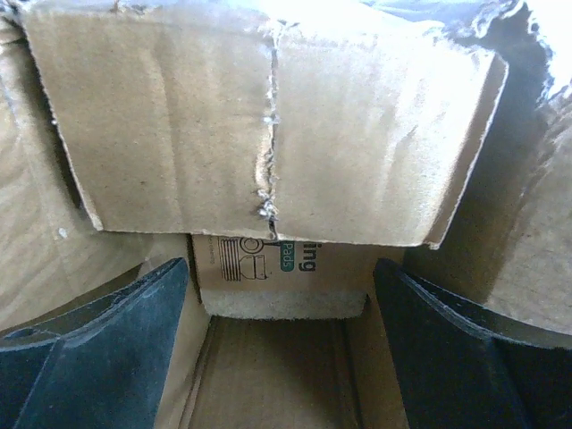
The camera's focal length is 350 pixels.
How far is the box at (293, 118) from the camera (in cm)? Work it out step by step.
True size ≈ 10.1 cm
Edge pixels: (51, 106), (487, 129)
Size in the image = √((487 − 51)² + (129 − 106)²) = 437 px
Distance from the camera = focal length × true size / size in the image = 350 × 10.1 / 437 = 8.1 cm
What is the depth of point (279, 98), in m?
0.077
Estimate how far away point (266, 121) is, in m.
0.080
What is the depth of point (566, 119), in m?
0.084
